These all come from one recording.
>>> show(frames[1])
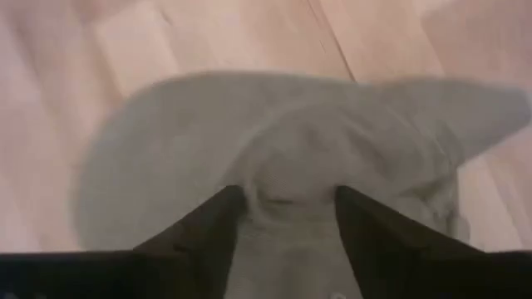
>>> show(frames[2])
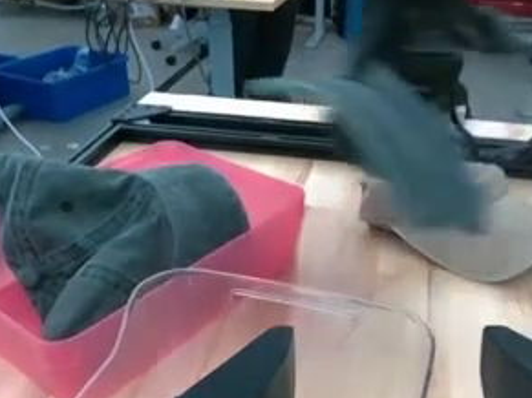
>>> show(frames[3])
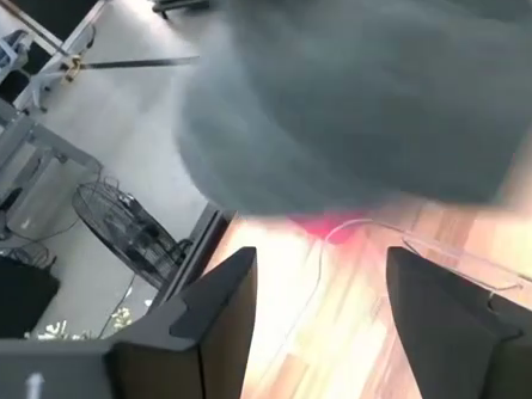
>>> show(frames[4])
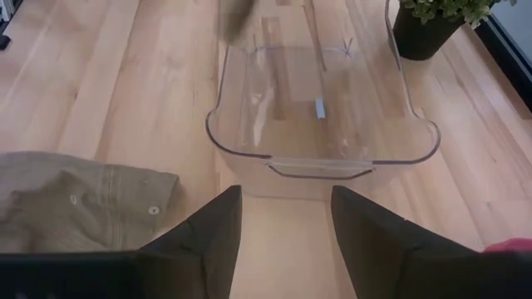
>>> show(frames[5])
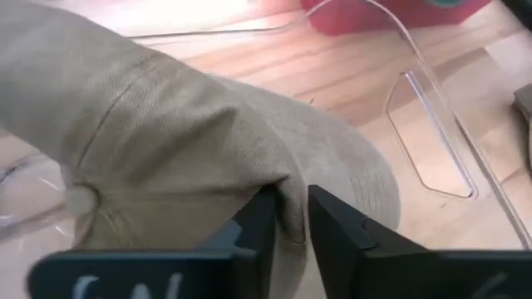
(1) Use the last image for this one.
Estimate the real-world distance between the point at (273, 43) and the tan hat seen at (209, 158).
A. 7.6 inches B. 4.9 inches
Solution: A
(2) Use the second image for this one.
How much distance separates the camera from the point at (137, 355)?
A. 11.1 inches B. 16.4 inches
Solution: B
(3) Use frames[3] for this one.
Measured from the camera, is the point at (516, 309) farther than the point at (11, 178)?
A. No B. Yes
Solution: A
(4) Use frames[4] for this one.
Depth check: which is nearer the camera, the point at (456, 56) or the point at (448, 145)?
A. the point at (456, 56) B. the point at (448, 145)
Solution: B
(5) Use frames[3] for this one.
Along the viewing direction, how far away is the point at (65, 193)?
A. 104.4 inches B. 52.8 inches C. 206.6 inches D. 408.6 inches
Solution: A
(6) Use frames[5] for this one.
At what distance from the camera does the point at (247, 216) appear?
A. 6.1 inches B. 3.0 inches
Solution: B
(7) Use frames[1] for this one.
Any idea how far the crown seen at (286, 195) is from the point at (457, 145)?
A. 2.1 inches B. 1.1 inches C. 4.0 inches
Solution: C
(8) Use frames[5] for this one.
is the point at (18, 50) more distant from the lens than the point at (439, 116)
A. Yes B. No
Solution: B
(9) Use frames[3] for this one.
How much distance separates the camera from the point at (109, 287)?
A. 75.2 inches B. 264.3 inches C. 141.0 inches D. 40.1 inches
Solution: A
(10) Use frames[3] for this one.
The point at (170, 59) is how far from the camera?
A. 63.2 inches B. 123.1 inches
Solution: B
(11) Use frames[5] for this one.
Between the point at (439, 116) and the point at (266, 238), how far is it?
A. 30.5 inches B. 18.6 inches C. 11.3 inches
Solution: C
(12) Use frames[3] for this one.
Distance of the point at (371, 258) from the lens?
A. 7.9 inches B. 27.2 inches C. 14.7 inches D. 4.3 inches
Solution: C
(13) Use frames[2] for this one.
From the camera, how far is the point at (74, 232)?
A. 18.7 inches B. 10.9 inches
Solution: A
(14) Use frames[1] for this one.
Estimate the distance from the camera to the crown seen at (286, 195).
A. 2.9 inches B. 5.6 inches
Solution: B
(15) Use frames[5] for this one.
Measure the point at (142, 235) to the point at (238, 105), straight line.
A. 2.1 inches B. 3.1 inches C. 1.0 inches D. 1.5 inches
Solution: B
